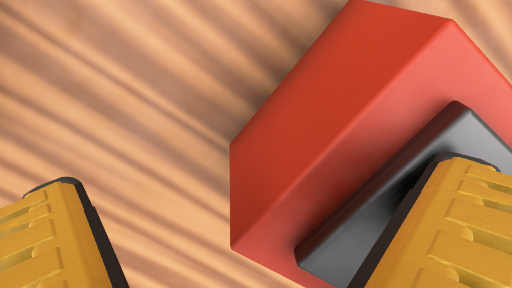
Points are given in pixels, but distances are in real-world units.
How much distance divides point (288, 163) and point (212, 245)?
14.5 cm

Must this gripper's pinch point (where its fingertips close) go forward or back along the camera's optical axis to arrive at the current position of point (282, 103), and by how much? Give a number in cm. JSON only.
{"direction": "forward", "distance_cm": 5.4}

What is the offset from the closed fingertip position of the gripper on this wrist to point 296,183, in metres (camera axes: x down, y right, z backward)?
(-0.006, 0.015, -0.002)

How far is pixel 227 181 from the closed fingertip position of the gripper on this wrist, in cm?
10.8

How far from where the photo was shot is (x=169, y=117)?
0.199 meters

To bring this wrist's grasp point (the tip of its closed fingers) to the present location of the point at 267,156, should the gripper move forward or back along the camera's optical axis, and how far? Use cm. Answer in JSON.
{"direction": "forward", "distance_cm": 3.3}

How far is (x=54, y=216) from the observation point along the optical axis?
92mm

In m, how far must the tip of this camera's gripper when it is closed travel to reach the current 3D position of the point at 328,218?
0.030

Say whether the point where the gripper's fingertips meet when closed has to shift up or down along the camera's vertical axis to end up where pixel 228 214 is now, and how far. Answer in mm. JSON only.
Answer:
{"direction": "down", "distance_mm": 30}

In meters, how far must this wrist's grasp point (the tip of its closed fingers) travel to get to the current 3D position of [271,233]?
0.020

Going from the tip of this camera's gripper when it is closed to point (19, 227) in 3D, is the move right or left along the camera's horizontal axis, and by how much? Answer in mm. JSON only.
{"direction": "left", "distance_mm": 64}

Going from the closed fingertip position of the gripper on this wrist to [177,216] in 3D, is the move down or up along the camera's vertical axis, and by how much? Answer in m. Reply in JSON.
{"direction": "down", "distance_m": 0.031}

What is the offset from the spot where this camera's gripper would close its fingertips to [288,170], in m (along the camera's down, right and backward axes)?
(-0.010, 0.013, -0.010)

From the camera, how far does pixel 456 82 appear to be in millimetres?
105

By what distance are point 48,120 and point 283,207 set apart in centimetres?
15.4

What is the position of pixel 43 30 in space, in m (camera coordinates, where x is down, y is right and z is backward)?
(-0.059, -0.110, -0.172)

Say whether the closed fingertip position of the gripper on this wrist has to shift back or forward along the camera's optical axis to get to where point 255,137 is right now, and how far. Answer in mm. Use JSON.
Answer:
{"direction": "forward", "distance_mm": 60}

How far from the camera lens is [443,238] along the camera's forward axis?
71mm

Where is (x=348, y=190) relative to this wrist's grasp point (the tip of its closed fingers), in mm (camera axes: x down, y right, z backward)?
(-3, 35, -5)

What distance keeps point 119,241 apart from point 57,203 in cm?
15.8
